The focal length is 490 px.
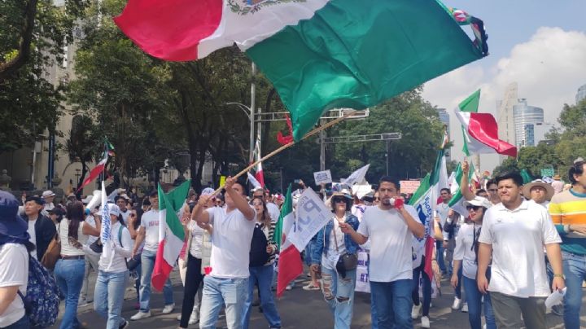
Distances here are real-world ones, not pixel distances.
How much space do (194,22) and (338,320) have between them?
3494 mm

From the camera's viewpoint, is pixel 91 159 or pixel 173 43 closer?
pixel 173 43

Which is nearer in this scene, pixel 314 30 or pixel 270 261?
pixel 314 30

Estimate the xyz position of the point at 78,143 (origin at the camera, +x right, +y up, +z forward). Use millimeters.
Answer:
(-14059, 1361, 32188)

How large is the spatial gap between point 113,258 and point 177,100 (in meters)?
20.3

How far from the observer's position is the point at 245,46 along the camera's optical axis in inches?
187

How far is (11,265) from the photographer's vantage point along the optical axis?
3107 mm

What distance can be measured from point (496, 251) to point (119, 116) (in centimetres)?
2051

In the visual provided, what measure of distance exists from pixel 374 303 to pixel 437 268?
7.52 ft

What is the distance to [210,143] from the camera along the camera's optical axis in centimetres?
3100

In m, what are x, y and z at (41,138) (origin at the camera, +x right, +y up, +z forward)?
(-12.24, 1.29, 23.86)

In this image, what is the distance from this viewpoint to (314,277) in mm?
5863

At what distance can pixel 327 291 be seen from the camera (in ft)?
18.6

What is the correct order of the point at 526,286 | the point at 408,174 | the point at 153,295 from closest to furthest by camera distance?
1. the point at 526,286
2. the point at 153,295
3. the point at 408,174

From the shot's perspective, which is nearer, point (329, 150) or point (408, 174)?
point (329, 150)

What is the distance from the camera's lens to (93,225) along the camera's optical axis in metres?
6.85

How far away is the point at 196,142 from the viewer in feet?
87.7

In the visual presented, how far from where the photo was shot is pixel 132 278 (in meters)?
10.1

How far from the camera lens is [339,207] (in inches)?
225

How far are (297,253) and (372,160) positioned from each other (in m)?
47.3

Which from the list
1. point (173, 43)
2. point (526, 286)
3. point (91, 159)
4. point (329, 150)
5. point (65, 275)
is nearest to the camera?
point (526, 286)

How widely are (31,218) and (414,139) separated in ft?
157

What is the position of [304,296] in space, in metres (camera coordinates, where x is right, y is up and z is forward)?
(0.21, -2.39, 8.86)
